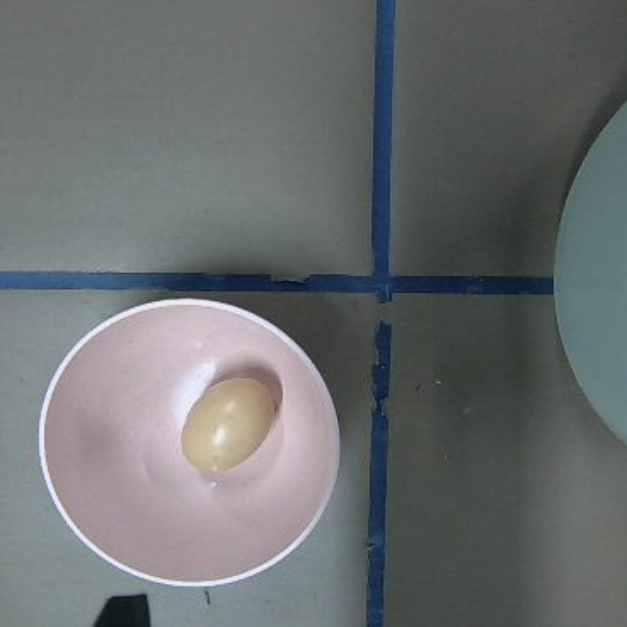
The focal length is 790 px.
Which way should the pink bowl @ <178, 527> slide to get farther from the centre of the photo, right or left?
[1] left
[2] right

[1]

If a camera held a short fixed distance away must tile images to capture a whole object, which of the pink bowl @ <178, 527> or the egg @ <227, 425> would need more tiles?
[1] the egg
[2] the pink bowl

[2]

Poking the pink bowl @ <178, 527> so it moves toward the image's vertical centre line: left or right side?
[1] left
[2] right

[1]

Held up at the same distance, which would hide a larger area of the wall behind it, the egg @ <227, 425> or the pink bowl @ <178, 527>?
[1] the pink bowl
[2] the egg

[1]

